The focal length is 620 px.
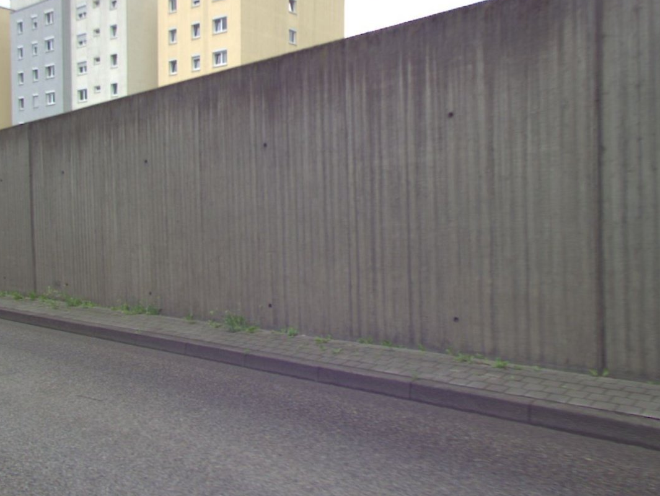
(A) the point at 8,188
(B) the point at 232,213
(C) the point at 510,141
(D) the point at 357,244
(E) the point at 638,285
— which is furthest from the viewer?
(A) the point at 8,188

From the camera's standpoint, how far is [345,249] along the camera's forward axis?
6892 mm

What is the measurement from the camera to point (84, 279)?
10446 mm

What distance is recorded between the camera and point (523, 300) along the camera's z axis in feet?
18.5

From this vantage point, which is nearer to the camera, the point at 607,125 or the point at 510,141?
the point at 607,125

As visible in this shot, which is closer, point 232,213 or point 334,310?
point 334,310

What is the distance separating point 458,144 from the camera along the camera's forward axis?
598 cm

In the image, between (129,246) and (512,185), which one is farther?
(129,246)

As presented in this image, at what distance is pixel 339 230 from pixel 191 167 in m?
2.71

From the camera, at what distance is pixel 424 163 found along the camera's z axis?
6.21 metres

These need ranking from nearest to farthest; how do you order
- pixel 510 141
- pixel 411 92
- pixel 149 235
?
pixel 510 141 < pixel 411 92 < pixel 149 235

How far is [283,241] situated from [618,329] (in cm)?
375

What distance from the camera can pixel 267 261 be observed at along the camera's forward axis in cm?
767

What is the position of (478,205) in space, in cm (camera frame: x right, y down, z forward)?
(139, -39, 590)

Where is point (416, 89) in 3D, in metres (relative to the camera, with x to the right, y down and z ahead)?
(0.86, -1.55, 6.21)

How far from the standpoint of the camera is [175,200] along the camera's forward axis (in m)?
8.76

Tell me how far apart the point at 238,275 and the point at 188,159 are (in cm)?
182

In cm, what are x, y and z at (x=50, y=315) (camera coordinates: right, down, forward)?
(-433, 100, 941)

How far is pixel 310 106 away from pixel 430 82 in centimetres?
153

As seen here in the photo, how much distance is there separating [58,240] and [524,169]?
8547mm

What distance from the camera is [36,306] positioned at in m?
10.5

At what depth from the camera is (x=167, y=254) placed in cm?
894

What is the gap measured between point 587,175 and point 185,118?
5418 mm
